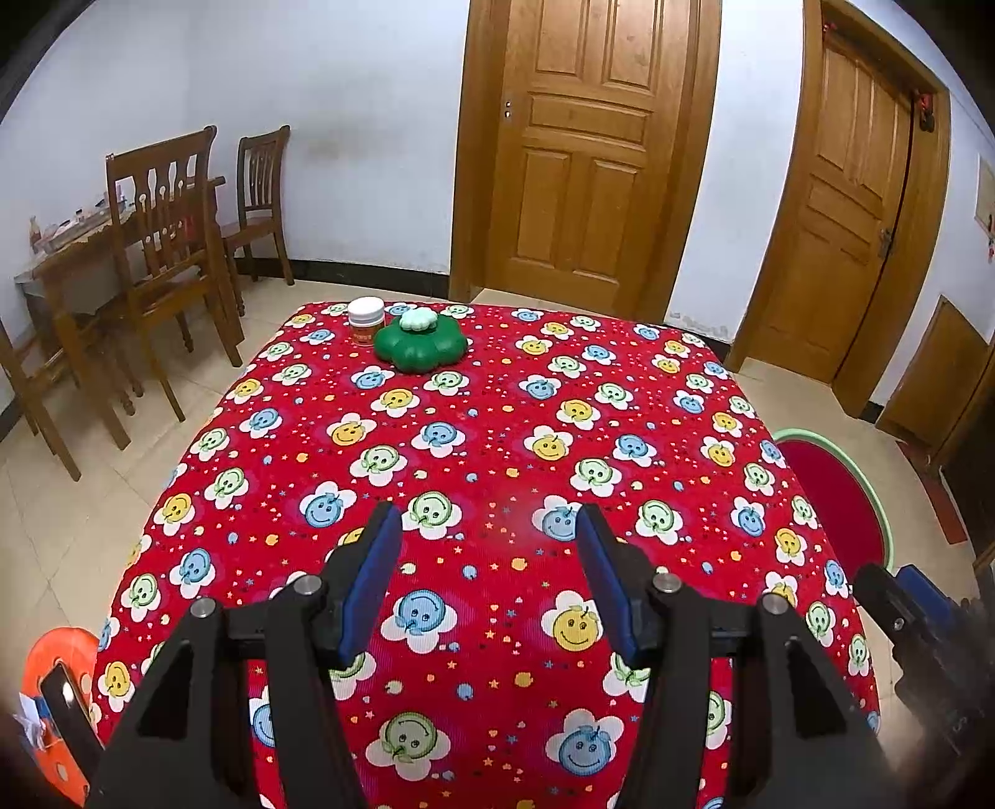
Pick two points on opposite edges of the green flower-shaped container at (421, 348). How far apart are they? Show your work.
True size: about 9.4 cm
Edge pixels: (373, 347), (467, 342)
Size in the image = sqrt((467 - 373)^2 + (347 - 342)^2) = 94 px
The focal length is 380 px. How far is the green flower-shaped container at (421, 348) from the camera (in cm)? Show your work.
Distance from the camera = focal length * true size / size in the image = 380 * 9.4 / 94 = 38.0 cm
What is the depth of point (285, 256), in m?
1.743
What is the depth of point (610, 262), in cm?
162.4
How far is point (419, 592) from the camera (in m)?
0.199
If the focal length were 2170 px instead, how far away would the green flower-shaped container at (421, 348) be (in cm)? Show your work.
Distance from the camera = focal length * true size / size in the image = 2170 * 9.4 / 94 = 217.0 cm
